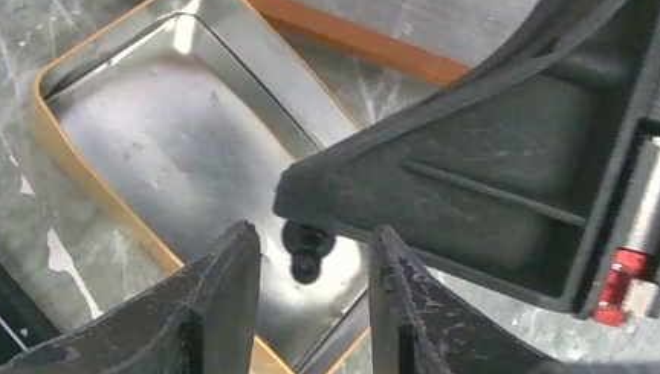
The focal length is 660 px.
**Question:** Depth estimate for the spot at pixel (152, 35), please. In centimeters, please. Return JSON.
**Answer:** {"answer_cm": 36.3}

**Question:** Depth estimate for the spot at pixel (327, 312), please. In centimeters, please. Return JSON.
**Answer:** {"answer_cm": 36.6}

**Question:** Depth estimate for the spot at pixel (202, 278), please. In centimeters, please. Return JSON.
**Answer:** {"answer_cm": 10.9}

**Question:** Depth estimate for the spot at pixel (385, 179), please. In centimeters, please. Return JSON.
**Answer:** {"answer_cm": 17.1}

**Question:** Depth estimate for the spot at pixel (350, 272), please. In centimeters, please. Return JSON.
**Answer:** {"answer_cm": 37.7}

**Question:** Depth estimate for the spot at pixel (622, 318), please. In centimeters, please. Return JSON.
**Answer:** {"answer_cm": 16.3}

